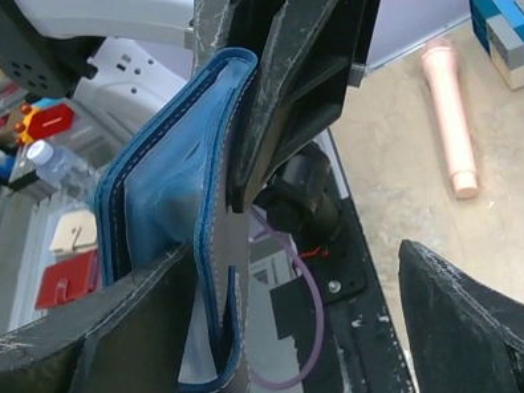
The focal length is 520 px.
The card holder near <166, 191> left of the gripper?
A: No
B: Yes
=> B: Yes
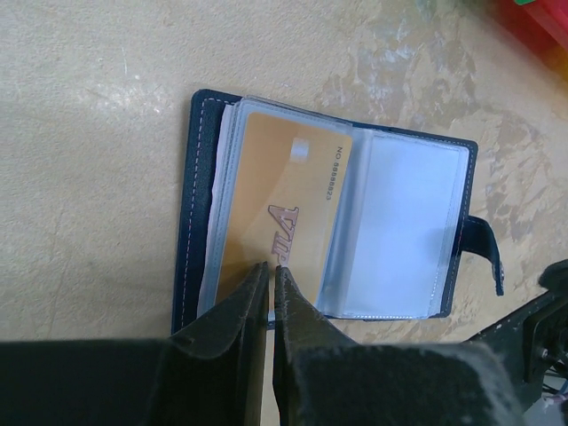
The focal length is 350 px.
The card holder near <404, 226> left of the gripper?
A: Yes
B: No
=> B: No
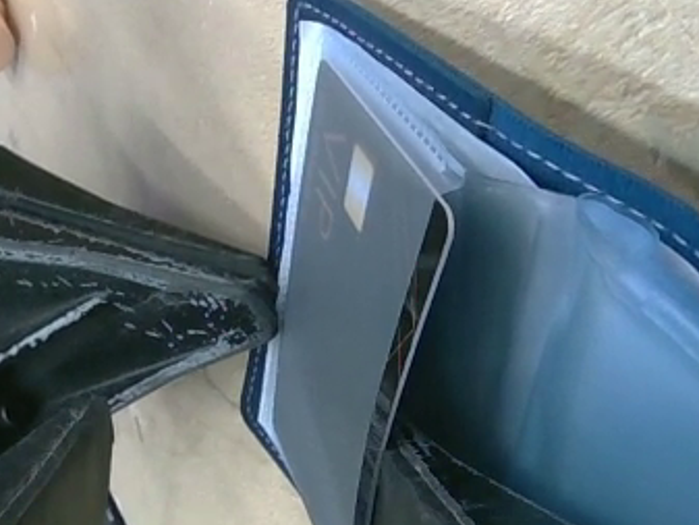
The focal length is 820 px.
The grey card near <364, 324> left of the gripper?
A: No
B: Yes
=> A: No
